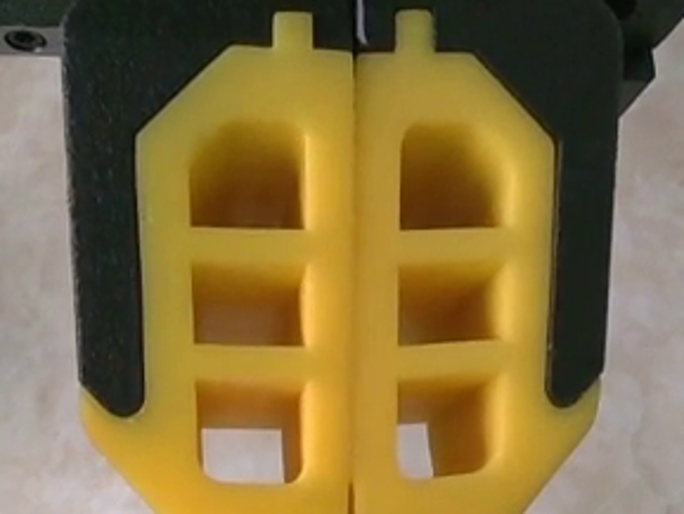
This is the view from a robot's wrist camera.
| 3D distance between the spot at pixel 375,380 and the spot at pixel 410,500 | 1.3 cm. |
| 3D distance between the spot at pixel 358,164 and the spot at pixel 488,285 | 1.9 cm. |
| 3D distance between the spot at pixel 590,330 and the spot at pixel 365,43 | 3.6 cm. |
| the spot at pixel 488,285 depth (from camera) | 9.7 cm. |
| depth of the spot at pixel 375,380 | 9.1 cm. |
| estimated depth of the spot at pixel 358,164 | 9.1 cm. |
| the spot at pixel 590,330 camera range | 9.5 cm. |
